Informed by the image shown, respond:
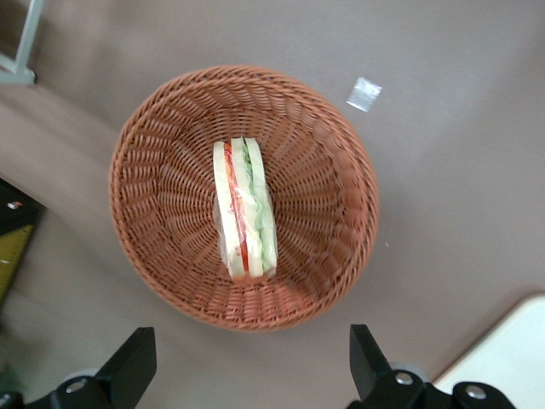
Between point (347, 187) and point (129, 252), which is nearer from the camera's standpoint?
point (347, 187)

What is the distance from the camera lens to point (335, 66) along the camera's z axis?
35.3cm

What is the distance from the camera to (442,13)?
328 millimetres

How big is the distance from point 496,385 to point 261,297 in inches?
13.13

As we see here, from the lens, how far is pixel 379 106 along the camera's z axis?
359 mm

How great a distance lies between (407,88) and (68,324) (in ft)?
1.863

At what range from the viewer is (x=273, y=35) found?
352 millimetres

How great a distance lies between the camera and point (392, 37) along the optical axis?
339 millimetres

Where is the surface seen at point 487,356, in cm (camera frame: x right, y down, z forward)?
(27.4, 18.9, 42.3)

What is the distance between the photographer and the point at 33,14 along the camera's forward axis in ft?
1.191

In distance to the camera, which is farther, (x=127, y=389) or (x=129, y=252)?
(x=129, y=252)

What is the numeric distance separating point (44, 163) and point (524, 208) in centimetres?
58.9

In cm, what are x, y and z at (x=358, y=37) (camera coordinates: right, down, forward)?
(8.7, -17.9, 34.3)

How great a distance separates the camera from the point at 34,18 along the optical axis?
364 mm

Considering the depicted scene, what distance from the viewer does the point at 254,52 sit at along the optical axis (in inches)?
14.15

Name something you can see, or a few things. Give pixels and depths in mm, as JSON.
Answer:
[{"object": "sandwich", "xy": [245, 209], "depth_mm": 316}, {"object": "basket", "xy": [341, 169], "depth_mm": 360}]

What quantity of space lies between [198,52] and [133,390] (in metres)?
0.345
